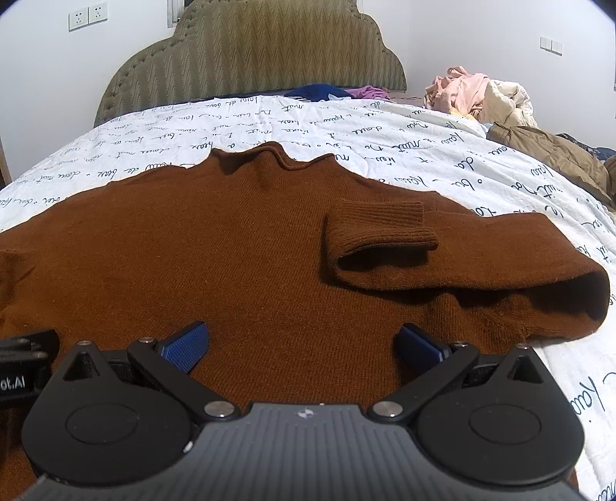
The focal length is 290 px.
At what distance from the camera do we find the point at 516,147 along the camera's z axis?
38.0 cm

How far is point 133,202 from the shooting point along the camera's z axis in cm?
23.7

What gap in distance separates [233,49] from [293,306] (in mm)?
1373

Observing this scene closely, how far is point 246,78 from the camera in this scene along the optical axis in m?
1.17

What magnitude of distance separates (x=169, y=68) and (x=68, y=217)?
1.08m

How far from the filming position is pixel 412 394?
2.42 inches

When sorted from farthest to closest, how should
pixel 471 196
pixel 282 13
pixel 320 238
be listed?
pixel 282 13 > pixel 471 196 > pixel 320 238

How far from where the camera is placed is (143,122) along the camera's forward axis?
0.50 meters

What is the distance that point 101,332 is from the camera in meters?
0.13

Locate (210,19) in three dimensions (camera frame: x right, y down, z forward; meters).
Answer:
(-0.419, -1.051, 0.887)

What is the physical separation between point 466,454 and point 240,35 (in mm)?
1492

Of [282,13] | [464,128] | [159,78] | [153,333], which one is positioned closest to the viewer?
[153,333]

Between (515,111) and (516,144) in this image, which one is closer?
(516,144)

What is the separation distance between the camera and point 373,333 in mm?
136

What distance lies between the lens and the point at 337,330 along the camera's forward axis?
136mm

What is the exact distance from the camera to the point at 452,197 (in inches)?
10.27

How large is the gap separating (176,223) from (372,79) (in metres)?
2.01

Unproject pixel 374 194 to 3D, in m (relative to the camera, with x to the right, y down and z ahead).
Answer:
(0.066, -0.060, 0.262)

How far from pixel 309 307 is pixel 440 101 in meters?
0.97

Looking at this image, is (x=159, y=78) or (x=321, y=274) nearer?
(x=321, y=274)

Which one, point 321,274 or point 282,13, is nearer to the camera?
point 321,274

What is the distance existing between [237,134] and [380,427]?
0.45 m

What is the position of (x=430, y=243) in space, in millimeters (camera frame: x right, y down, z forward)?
(74, -8, 156)
